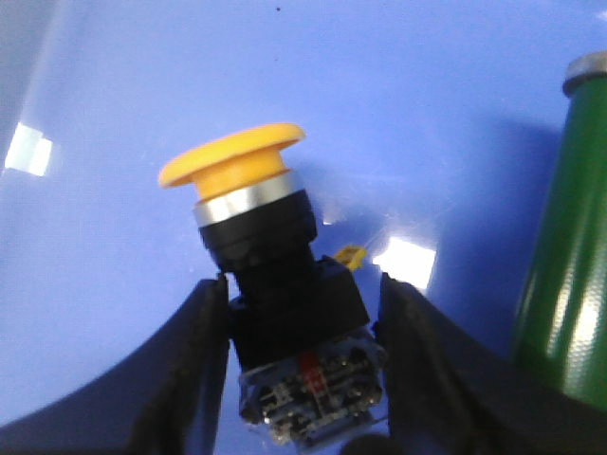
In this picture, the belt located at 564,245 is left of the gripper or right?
The answer is right.
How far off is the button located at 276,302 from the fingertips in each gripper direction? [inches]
I'd say 0.2 inches to the left, 0.6 inches up and 0.3 inches back.
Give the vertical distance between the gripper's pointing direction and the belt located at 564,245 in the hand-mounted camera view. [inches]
Move 1.0 inches up.
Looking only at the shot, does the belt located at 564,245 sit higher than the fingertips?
Yes.
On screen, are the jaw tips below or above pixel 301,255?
The jaw tips appear below pixel 301,255 in the shot.
